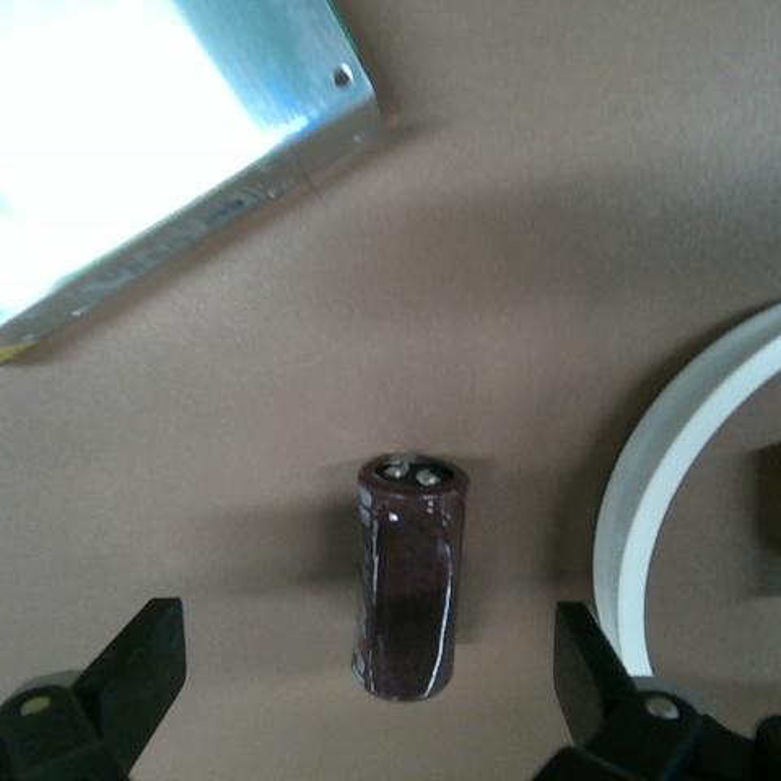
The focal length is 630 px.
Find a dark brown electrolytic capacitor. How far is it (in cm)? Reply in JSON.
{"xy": [407, 580], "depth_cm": 16.5}
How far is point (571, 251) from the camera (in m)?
0.170
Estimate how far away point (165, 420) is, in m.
0.182
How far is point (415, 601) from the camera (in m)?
0.166
